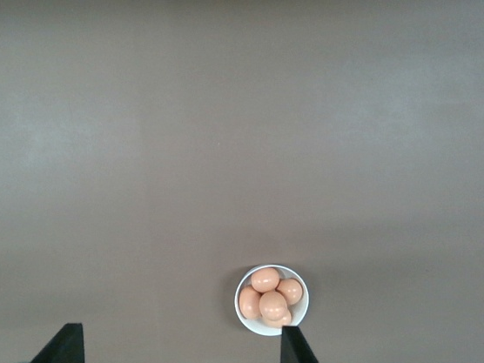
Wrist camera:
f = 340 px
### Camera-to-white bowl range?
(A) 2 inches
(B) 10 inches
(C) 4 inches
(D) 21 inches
D

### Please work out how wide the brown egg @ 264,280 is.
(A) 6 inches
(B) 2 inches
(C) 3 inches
B

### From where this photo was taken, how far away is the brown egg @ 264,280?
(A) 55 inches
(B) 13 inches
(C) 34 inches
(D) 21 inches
D

